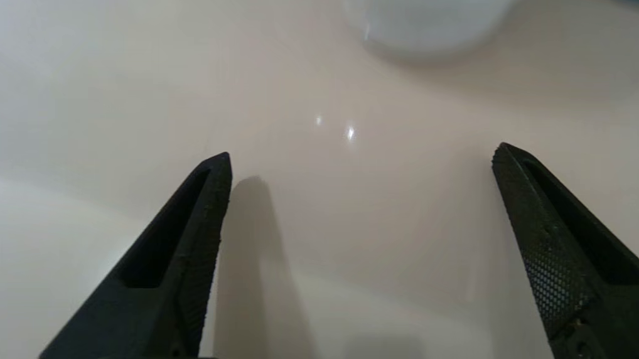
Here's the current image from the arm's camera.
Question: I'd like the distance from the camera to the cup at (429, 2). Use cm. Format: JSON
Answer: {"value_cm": 12.5}

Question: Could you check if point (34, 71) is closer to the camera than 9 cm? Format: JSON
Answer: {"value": false}

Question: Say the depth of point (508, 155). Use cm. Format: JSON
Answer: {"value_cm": 10.9}

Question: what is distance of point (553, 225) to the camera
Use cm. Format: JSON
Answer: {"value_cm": 8.4}

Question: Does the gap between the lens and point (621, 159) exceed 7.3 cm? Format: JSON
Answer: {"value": true}

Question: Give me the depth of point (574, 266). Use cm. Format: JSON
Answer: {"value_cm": 7.6}

